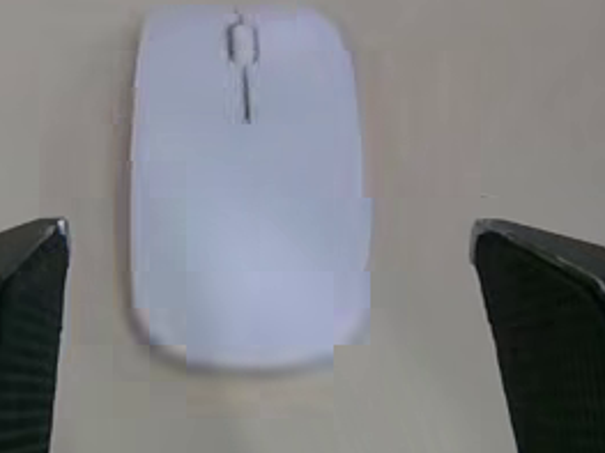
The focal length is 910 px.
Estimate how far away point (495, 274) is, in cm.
9.6
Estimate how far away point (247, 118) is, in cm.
21.7
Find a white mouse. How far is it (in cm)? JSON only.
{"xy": [249, 208], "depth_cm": 20.3}
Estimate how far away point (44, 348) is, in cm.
8.3
